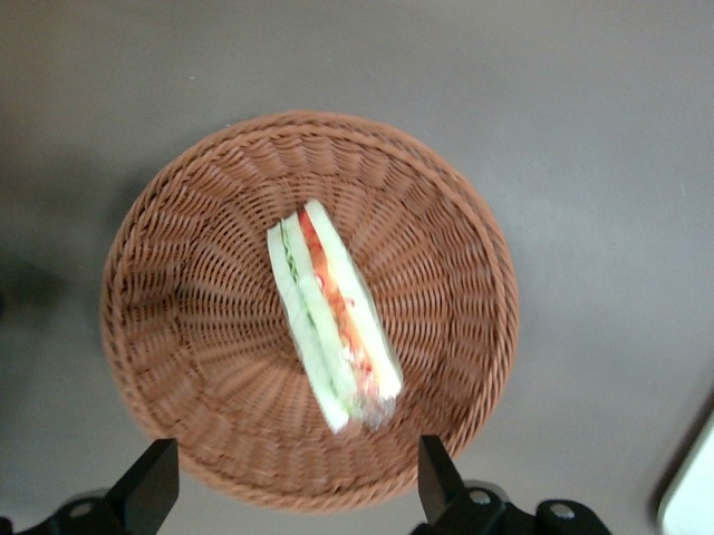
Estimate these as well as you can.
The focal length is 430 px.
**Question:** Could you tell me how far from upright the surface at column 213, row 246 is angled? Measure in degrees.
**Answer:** 82

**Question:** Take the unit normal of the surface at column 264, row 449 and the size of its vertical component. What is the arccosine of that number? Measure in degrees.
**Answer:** 50

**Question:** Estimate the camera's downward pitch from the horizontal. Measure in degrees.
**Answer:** 80

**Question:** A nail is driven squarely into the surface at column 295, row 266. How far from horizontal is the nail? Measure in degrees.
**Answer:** 40

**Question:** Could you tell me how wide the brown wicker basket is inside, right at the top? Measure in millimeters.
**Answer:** 274

